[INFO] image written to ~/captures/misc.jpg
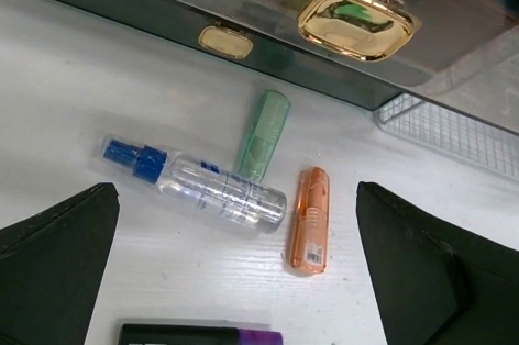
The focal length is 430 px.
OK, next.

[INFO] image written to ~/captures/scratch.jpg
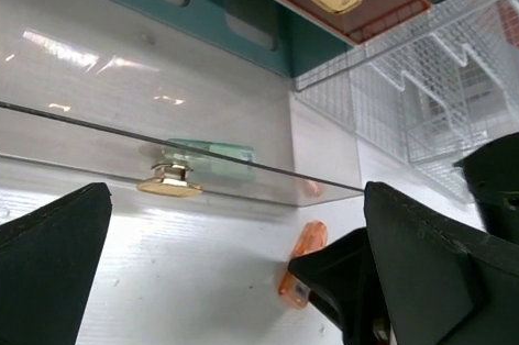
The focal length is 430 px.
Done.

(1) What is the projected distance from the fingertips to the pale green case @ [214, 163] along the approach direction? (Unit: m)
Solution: 0.073 metres
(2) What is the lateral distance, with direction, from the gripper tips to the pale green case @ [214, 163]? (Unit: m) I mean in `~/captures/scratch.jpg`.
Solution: left: 0.015 metres
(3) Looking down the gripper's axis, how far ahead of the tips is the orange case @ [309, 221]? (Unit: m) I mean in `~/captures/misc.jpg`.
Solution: 0.079 metres
